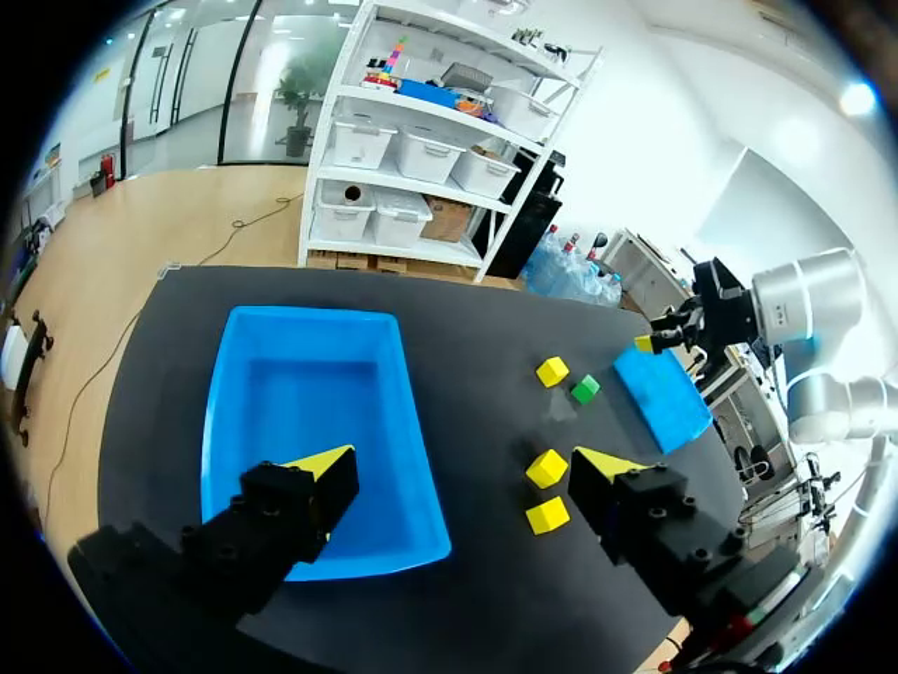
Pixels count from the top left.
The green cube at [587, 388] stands 30 millimeters high.
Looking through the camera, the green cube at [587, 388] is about 414 millimeters away.
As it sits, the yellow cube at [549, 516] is 31 millimeters tall.
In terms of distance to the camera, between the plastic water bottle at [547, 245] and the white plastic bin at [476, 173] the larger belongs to the plastic water bottle.
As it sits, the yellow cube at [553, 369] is 30 millimeters tall.
